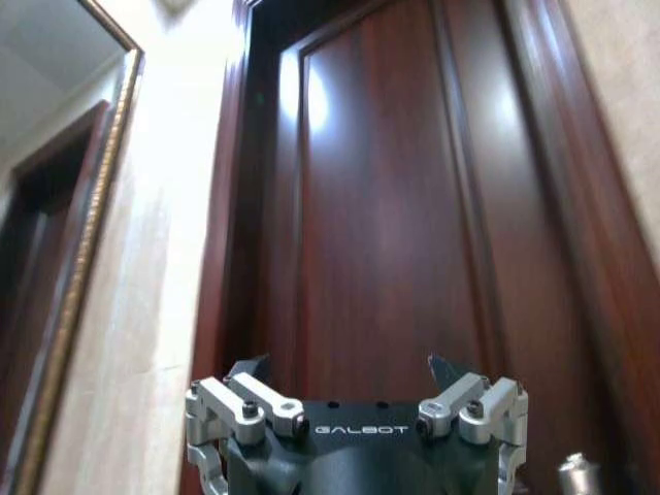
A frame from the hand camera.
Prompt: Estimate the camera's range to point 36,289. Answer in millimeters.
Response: 1503 mm from the camera.

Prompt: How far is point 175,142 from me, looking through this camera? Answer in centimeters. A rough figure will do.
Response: Somewhere near 110 cm.

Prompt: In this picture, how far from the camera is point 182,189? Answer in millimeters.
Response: Point 182,189 sits about 1007 mm away.

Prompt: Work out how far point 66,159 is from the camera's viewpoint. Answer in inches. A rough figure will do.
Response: It's roughly 61 in from the lens.

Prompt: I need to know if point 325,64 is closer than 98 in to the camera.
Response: Yep

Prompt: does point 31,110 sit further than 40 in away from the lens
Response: Yep

